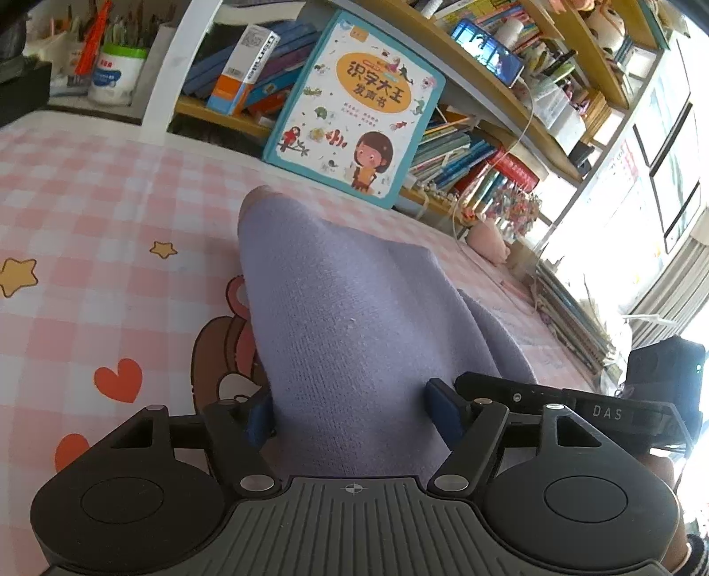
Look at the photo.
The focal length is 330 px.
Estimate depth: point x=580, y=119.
0.543 metres

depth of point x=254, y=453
0.070 metres

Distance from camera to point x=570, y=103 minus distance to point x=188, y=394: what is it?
0.402 metres

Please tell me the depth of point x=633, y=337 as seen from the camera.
2.547 metres

